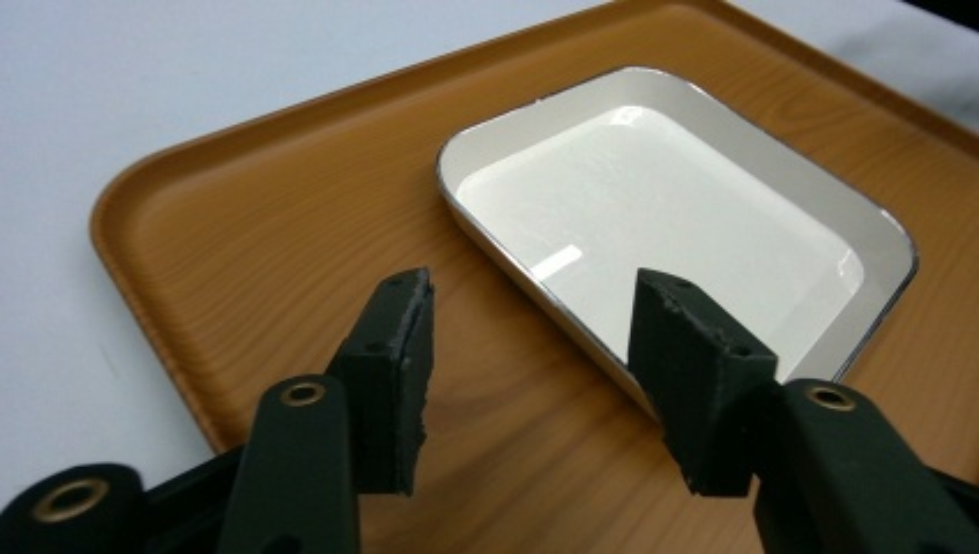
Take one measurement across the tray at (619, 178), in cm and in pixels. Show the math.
Real size ≈ 16.1 cm
Edges: (489, 123), (848, 363)
Size in the image = √((848 − 489)² + (363 − 123)²) = 432 px
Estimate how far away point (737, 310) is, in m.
0.192
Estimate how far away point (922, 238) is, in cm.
23.4
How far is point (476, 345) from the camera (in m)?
0.168
